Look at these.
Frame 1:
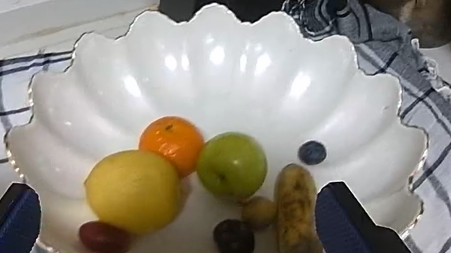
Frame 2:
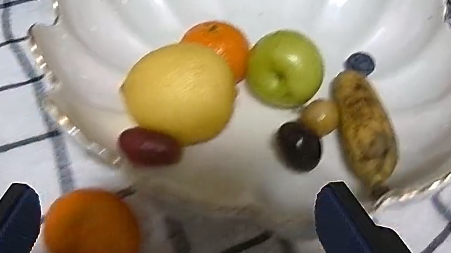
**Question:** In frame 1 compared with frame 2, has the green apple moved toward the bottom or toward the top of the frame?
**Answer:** toward the bottom

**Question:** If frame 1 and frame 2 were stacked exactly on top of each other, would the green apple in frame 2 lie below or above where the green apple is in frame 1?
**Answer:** above

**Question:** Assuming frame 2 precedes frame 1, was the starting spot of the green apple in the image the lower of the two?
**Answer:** no

